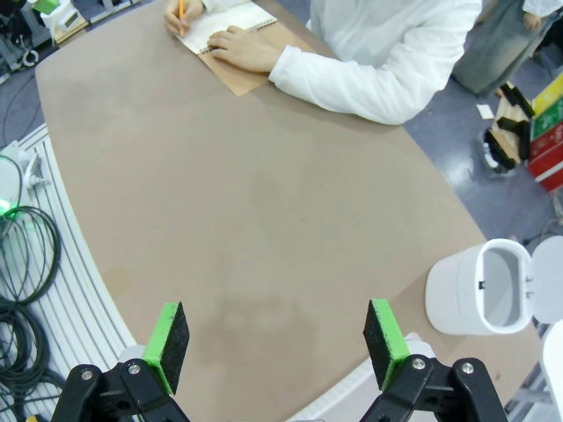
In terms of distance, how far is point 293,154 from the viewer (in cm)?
53.1

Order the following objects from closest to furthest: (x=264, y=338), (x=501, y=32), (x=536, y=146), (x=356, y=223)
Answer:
(x=264, y=338), (x=356, y=223), (x=501, y=32), (x=536, y=146)

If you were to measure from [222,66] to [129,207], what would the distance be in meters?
0.33

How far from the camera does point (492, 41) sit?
1470mm

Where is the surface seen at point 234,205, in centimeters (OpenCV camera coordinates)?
(-7.2, -2.1, 49.3)

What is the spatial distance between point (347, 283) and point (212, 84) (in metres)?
0.43

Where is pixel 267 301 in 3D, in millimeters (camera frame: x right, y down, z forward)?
(-19, 120, 456)

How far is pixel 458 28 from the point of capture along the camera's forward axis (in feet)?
1.43

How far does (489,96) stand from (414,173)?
2093mm

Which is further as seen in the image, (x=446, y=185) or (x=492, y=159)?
(x=492, y=159)

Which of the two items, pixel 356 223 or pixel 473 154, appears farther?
pixel 473 154

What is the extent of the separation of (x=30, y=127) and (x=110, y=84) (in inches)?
57.91

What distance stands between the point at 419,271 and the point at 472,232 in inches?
5.86

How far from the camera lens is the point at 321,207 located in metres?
0.51

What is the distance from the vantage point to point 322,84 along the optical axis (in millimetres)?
516

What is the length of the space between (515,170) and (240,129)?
2.06 meters

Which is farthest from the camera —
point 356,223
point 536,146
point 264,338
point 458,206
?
point 536,146

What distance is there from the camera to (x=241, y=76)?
57.0 centimetres

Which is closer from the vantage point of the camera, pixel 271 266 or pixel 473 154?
pixel 271 266

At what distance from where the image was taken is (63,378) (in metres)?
0.49

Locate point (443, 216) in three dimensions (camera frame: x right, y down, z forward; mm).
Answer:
(294, -4, 528)

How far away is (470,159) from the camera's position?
1712 mm

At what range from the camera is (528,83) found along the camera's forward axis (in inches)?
82.75
